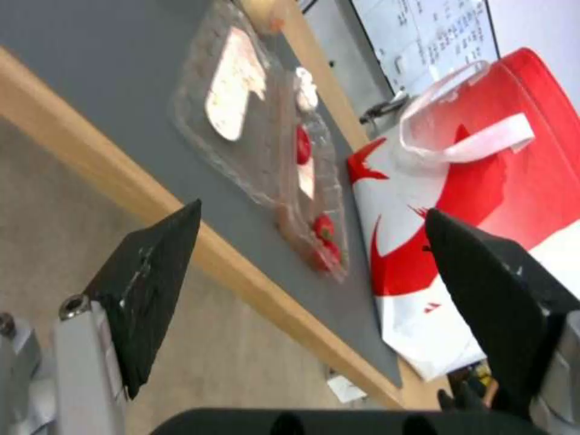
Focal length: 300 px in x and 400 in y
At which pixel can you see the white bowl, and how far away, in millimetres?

No white bowl visible

which of the point at (414,353) and the point at (29,222) does the camera see from farther away

The point at (29,222)

Which is more close to camera, the point at (93,175) or the point at (471,239)?

The point at (471,239)

Find the takeout bag and give the pixel.

(483,182)

